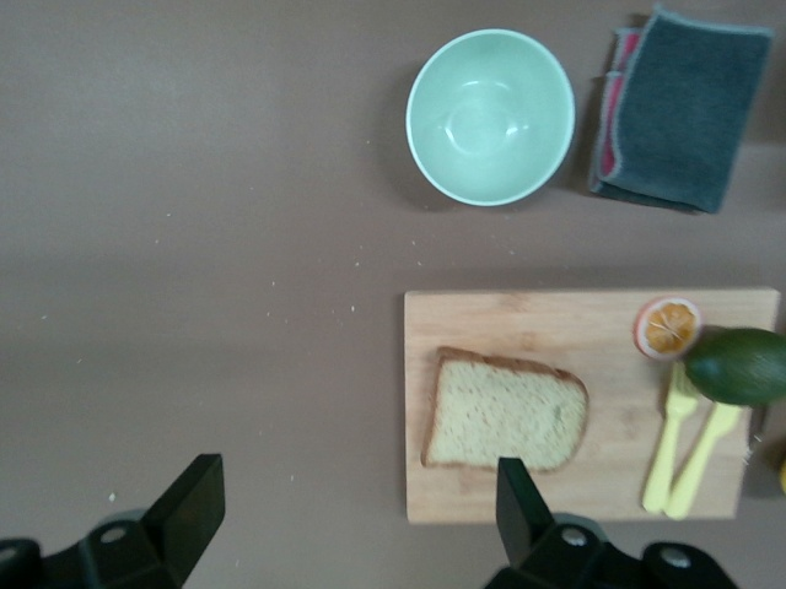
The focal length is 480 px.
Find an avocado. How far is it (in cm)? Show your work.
Pixel: (735, 365)
Opposite edges: (733, 403), (735, 327)
Apparent size = sqrt((735 - 733)**2 + (403 - 327)**2) = 76 px
True size ~ 6.2 cm
Distance from the camera = focal length * true size / apparent size = 480 * 6.2 / 76 = 39.2 cm
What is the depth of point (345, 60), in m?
0.38
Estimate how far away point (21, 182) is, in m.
0.40
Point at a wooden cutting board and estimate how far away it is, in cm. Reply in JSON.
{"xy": [577, 331], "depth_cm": 42.2}
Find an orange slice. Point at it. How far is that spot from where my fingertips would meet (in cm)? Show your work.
Where the fingertips would meet: pixel (364, 469), depth ~ 16.4 cm
Orange slice: pixel (667, 325), depth ~ 41.5 cm
Forward = object depth - fingertip depth = 41.5 - 16.4 = 25.1 cm
Right of the fingertips ~ 24.9 cm
Down from the fingertips ~ -3.4 cm
Straight-line distance = sqrt(forward**2 + right**2 + down**2) = sqrt(25.1**2 + 24.9**2 + (-3.4)**2) = 35.5 cm
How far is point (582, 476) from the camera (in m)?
0.46
